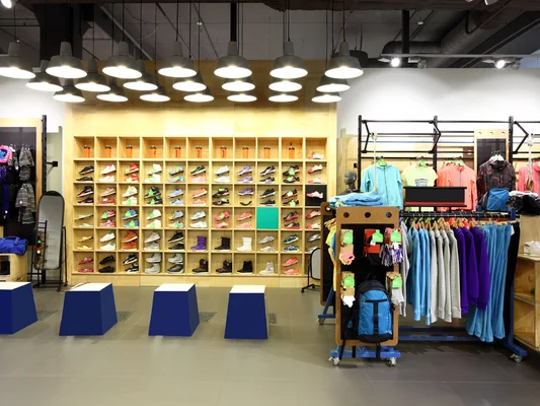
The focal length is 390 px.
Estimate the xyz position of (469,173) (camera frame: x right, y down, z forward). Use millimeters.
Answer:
(3139, -470, 6076)

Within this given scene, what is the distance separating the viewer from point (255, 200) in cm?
686

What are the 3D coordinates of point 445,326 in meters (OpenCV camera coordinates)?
(1.84, 1.29, 4.07)

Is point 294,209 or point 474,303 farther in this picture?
point 294,209

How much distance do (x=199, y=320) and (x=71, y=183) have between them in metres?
3.78

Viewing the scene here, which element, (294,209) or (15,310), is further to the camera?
(294,209)

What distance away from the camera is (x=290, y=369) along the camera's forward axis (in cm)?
330

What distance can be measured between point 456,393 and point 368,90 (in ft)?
17.0

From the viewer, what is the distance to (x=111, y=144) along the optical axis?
7.07 m

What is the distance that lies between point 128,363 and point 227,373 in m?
0.91

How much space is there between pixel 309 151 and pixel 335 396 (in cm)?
472

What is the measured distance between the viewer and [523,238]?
11.9ft

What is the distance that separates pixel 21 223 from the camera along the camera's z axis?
6534mm

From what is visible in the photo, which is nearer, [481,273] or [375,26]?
[481,273]

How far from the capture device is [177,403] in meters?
2.75

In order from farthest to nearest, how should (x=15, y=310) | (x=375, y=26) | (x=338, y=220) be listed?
(x=375, y=26) > (x=15, y=310) > (x=338, y=220)

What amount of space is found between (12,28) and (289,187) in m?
6.99

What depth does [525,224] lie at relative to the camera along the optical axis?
3.60 m

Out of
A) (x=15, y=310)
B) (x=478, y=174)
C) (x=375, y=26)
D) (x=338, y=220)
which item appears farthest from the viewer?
(x=375, y=26)

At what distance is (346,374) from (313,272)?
3.19 meters

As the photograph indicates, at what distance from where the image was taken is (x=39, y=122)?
659cm

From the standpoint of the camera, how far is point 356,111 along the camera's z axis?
6830mm

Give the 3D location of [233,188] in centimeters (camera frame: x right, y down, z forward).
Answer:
(-63, -26, 677)
